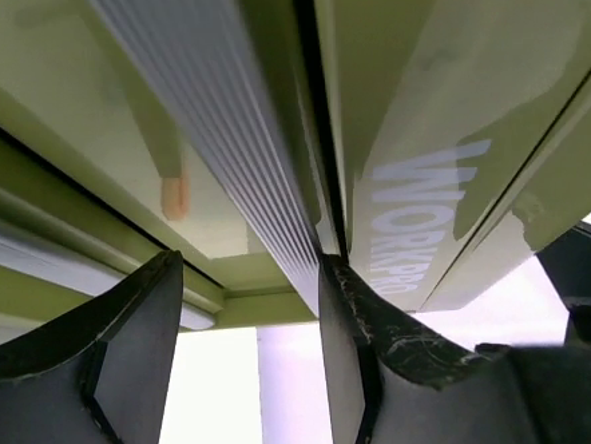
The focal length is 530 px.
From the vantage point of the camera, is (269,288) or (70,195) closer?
(70,195)

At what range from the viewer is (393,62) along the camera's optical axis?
0.208ft

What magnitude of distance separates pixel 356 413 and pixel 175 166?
60 mm

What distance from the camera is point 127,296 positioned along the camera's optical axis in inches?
4.11

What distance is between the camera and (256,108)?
2.68 inches

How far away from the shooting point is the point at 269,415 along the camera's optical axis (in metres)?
0.781

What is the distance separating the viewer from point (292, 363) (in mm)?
807

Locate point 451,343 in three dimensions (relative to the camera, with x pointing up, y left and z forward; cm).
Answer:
(-1.9, -2.4, 8.5)

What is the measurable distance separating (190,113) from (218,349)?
0.511 meters

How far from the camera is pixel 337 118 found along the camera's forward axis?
7.5 cm

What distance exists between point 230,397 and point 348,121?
55.0 cm

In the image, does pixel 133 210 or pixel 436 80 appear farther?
pixel 133 210

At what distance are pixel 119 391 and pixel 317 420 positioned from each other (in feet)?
2.400

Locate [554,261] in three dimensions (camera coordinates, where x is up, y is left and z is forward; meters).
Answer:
(-0.018, -0.122, 0.255)

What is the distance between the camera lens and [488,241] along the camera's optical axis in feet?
0.461

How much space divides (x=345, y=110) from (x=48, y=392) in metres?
0.053

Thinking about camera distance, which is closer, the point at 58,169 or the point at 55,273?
the point at 58,169

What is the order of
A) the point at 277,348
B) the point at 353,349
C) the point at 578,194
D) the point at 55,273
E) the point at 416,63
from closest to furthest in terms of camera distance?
the point at 416,63 < the point at 353,349 < the point at 578,194 < the point at 55,273 < the point at 277,348

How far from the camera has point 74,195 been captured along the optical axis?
4.85 inches

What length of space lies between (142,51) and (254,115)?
1.9 centimetres

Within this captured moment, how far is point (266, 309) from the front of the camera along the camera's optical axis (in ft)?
0.875

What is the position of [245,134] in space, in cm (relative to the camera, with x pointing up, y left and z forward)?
(1.2, 0.7, 7.4)

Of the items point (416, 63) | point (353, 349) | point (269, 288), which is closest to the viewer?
point (416, 63)
